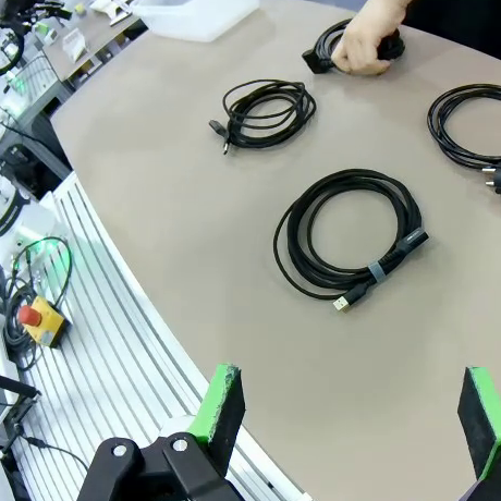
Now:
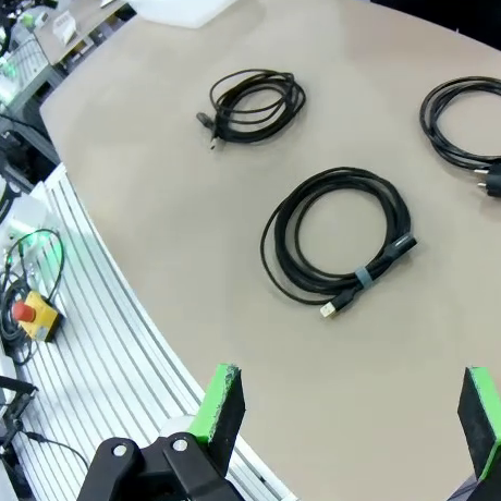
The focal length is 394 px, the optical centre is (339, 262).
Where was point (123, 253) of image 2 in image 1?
[134, 253]
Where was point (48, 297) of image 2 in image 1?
[54, 303]
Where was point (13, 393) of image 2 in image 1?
[15, 396]
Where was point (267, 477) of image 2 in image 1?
[275, 483]
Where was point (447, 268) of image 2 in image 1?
[457, 262]
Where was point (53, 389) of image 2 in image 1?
[57, 394]
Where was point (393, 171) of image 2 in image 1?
[403, 172]
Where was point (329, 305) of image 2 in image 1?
[342, 299]
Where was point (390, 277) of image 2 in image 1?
[402, 271]
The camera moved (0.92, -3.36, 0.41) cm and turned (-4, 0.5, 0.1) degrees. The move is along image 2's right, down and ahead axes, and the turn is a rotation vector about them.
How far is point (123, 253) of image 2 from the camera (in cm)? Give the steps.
Match in image 1: (134, 253)
Lens distortion: too large to triangulate
Depth by eye ≈ 49.9 cm
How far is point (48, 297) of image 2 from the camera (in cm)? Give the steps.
Match in image 1: (54, 303)
Lens distortion: too large to triangulate
Depth by eye ≈ 69.7 cm
